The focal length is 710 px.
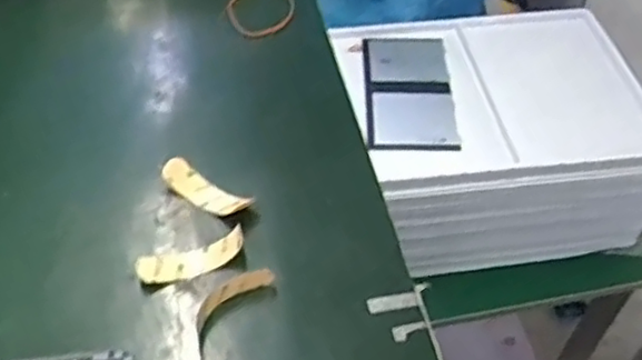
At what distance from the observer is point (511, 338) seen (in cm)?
116.5

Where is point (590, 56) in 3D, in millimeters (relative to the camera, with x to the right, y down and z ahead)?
(288, -133, 755)

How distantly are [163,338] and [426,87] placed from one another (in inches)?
15.75

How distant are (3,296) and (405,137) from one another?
387mm

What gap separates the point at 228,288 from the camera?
462mm

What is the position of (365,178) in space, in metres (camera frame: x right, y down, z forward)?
(0.034, -0.001, 0.540)

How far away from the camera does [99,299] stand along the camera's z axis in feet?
1.566

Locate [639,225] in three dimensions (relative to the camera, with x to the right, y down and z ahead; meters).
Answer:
(0.344, 0.049, 0.762)

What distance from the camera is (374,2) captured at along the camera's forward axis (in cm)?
90.1

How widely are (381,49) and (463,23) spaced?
3.90 inches

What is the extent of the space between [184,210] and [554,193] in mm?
388

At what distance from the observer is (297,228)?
1.722 ft

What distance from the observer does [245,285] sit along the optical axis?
464 mm

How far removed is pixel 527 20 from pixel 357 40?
0.630ft

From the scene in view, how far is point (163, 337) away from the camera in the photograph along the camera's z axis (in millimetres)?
471

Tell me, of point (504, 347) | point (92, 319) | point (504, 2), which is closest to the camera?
point (92, 319)

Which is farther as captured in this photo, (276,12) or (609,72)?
(609,72)

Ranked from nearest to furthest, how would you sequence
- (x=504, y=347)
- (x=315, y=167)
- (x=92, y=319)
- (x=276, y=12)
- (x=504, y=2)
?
(x=92, y=319)
(x=315, y=167)
(x=276, y=12)
(x=504, y=347)
(x=504, y=2)

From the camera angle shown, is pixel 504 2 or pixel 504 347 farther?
pixel 504 2

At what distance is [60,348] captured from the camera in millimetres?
450

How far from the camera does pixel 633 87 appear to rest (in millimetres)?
732

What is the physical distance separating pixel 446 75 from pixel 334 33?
14.2cm

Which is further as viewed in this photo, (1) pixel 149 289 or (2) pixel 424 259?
(2) pixel 424 259
